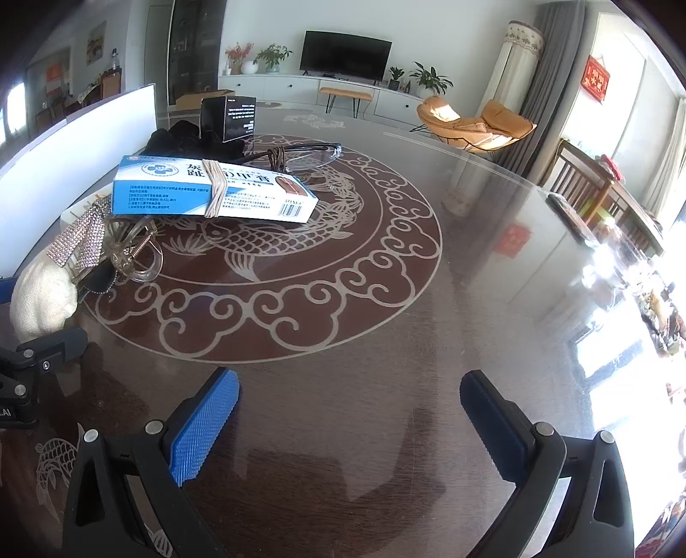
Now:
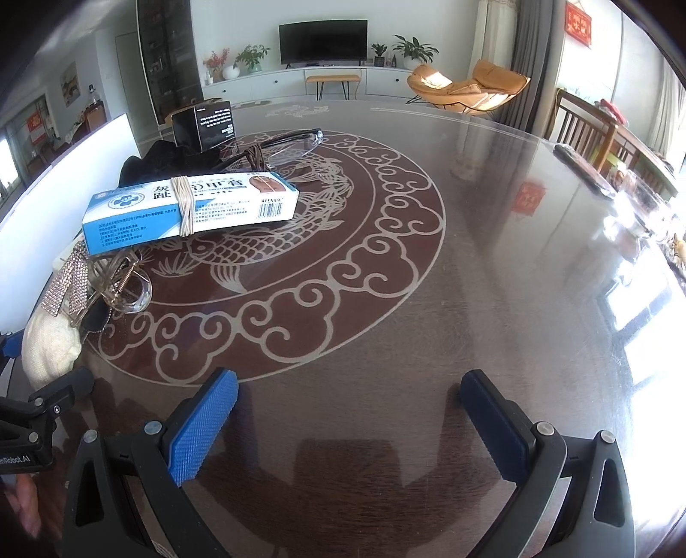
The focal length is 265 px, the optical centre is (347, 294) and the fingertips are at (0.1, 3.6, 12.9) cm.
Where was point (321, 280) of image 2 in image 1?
[330, 282]
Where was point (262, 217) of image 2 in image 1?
[281, 215]
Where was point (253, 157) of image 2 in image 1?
[275, 157]
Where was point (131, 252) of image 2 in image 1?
[152, 221]
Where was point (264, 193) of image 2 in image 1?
[288, 194]
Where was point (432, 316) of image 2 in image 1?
[424, 328]
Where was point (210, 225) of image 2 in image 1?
[234, 213]
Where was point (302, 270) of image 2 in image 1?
[313, 270]
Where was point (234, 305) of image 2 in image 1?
[246, 291]
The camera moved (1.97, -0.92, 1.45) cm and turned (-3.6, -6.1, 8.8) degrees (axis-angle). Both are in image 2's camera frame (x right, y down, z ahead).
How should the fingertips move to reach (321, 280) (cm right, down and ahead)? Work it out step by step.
In image 1: (330, 282)
Lens distortion: small
Without the rotation = (330, 282) rotated by (3.6, 6.1, -8.8) degrees = (355, 266)
Shift in x = 355 − 321 = 34 px
Pixels from centre = 355 − 347 = 8 px
Depth = (focal length × move right − pixels from centre × move ahead) / shift = (265 × 1.97 − 8 × 1.45) / 34 = (522.05 − 11.6) / 34 = 510.45 / 34 = 15.0 cm
Right of the camera = (x − centre x) × depth / focal length = (321 − 347) × 15.0 / 265 = -1.5 cm
Down from the camera = (y − centre y) × depth / focal length = (280 − 294) × 15.0 / 265 = -0.8 cm
Offset = (right, down, depth) − fingertips = (-1.5, -0.8, 15.0) − (0.1, 3.6, 12.9) = (-1.6, -4.4, 2.1) cm
Between the fingers? no
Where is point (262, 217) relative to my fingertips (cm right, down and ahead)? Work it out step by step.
In image 1: (281, 215)
Lens distortion: small
Without the rotation = (281, 215) rotated by (3.6, 6.1, -8.8) degrees = (297, 208)
Shift in x = 297 − 262 = 35 px
Pixels from centre = 297 − 347 = -50 px
Depth = (focal length × move right − pixels from centre × move ahead) / shift = (265 × 1.97 − (-50) × 1.45) / 35 = (522.05 − (-72.5)) / 35 = 594.55 / 35 = 17.0 cm
Right of the camera ≈ -5.9 cm
Down from the camera ≈ -5.3 cm
Offset = (right, down, depth) − fingertips = (-5.9, -5.3, 17.0) − (0.1, 3.6, 12.9) = (-6.0, -8.9, 4.1) cm
Between the fingers? no
